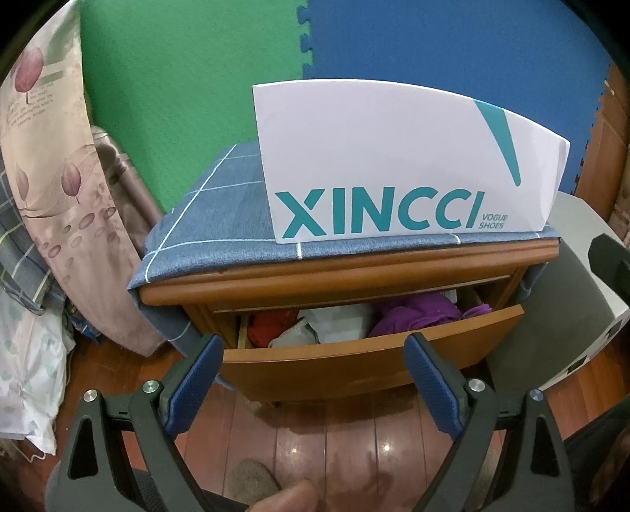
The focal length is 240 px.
At which pixel can you see a blue checked cloth, and how far away, in inches? (221, 213), 9.3 inches
